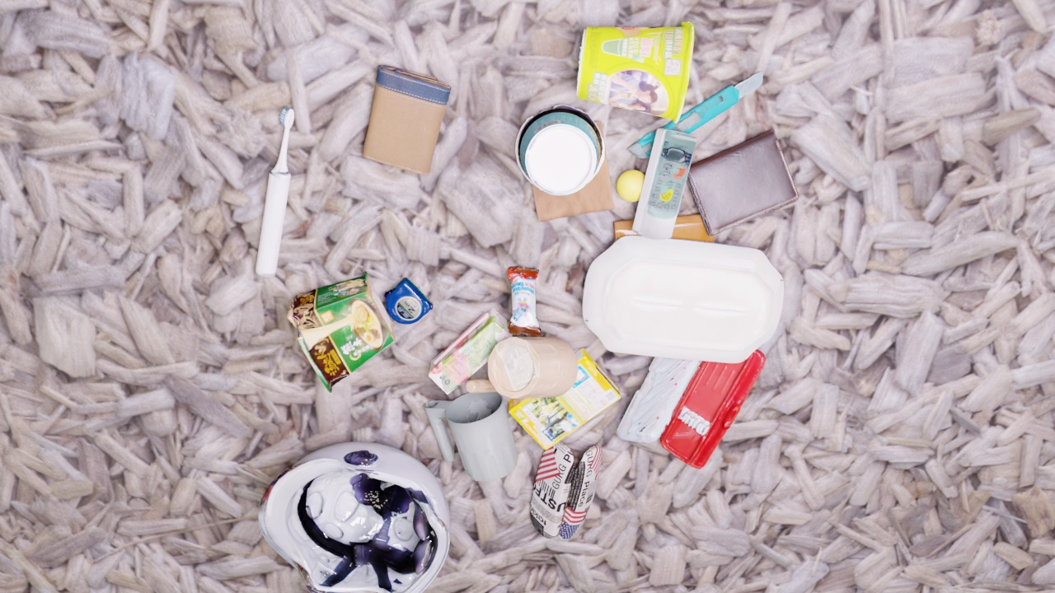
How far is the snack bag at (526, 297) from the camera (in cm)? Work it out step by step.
Edge pixels: (523, 266), (525, 336)
Actual size ≈ 9.2 cm
Size in pixels = sqrt((525 - 523)^2 + (336 - 266)^2) = 70 px
Focal length ≈ 760 px
Depth = focal length * actual size / size in pixels = 760 * 9.2 / 70 = 99.9 cm
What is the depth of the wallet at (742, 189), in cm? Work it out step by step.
Edge pixels: (694, 201), (786, 163)
Actual size ≈ 12.7 cm
Size in pixels = sqrt((786 - 694)^2 + (201 - 163)^2) = 100 px
Depth = focal length * actual size / size in pixels = 760 * 12.7 / 100 = 96.5 cm
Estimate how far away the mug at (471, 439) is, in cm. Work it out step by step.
Edge pixels: (428, 419), (512, 420)
Actual size ≈ 12.0 cm
Size in pixels = sqrt((512 - 428)^2 + (420 - 419)^2) = 84 px
Depth = focal length * actual size / size in pixels = 760 * 12.0 / 84 = 108.6 cm
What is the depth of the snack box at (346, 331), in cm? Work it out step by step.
Edge pixels: (302, 292), (344, 378)
Actual size ≈ 12.4 cm
Size in pixels = sqrt((344 - 302)^2 + (378 - 292)^2) = 96 px
Depth = focal length * actual size / size in pixels = 760 * 12.4 / 96 = 98.2 cm
